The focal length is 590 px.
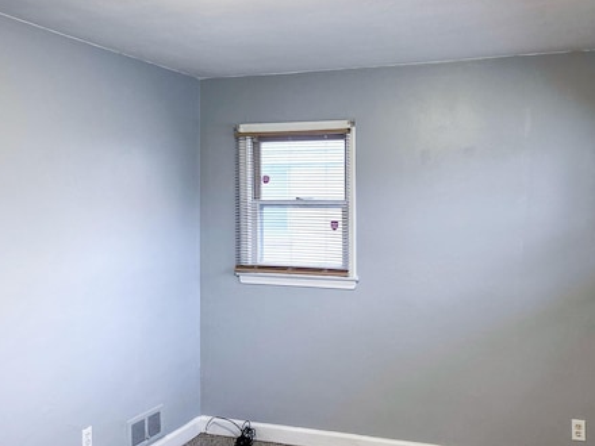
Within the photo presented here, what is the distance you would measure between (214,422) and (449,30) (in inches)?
114

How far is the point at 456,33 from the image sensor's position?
2853 millimetres

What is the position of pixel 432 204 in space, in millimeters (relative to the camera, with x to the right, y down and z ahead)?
(798, -108, 3478)

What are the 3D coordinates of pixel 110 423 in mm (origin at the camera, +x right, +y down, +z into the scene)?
(-1024, 1102, 3305)

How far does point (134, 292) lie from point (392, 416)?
5.66 ft

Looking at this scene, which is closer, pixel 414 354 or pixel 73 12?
pixel 73 12

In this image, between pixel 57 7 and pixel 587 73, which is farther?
pixel 587 73

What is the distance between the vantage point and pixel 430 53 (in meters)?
3.25

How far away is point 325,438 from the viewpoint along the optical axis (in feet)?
12.3

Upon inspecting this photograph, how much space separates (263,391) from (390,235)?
135cm

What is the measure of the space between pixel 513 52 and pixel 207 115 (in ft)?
6.52

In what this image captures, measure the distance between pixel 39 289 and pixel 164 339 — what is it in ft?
3.41

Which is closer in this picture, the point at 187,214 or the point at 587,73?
the point at 587,73

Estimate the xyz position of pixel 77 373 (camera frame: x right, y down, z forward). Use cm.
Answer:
(-112, 77, 309)

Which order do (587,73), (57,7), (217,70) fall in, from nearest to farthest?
1. (57,7)
2. (587,73)
3. (217,70)

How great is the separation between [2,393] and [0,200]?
33.6 inches

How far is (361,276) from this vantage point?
3656 mm

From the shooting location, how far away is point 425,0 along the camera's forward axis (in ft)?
7.87

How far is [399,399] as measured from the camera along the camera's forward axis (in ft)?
11.8

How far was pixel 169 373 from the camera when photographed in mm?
3807

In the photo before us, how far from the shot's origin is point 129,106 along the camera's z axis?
344cm

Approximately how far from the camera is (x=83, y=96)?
3.12 m

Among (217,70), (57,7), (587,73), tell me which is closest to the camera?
(57,7)
